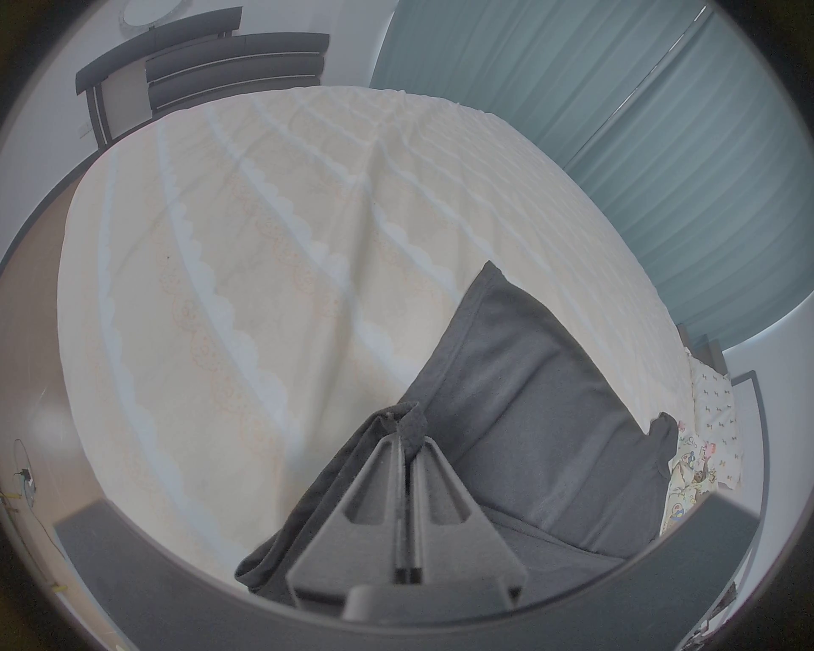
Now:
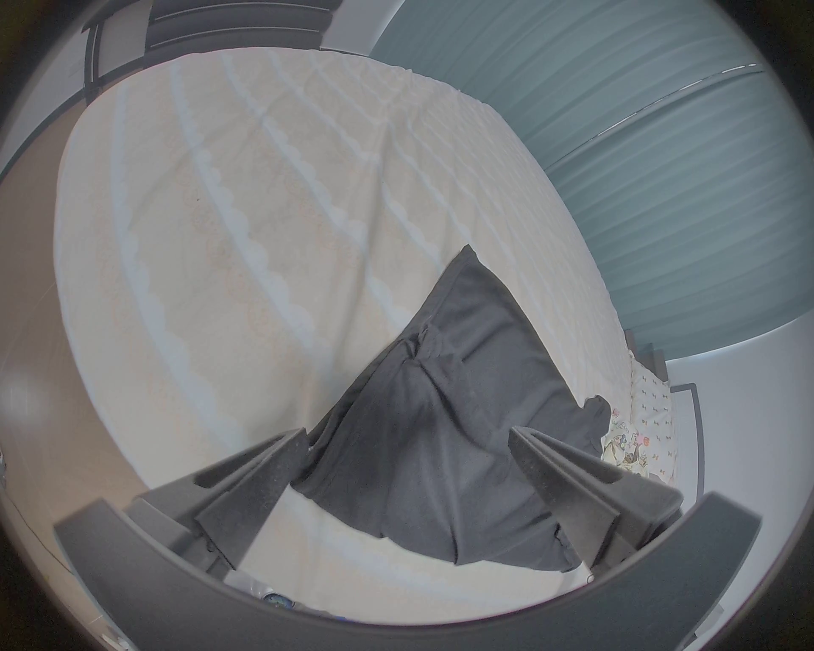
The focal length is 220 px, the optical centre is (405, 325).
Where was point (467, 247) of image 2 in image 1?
[488, 264]
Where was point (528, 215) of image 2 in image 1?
[556, 217]
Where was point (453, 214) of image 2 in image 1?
[467, 227]
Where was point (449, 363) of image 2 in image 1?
[477, 423]
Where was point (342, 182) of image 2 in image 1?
[324, 213]
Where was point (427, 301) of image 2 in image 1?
[442, 343]
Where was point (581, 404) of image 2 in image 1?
[647, 430]
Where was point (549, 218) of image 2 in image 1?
[579, 216]
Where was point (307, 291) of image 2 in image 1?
[279, 351]
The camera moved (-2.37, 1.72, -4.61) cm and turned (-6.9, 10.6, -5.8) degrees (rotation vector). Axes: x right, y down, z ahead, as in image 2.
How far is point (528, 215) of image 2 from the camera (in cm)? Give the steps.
In image 1: (556, 217)
Lens distortion: too large to triangulate
Depth by eye ≈ 43.2 cm
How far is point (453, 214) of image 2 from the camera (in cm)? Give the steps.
In image 1: (467, 227)
Lens distortion: too large to triangulate
Depth by eye ≈ 26.0 cm
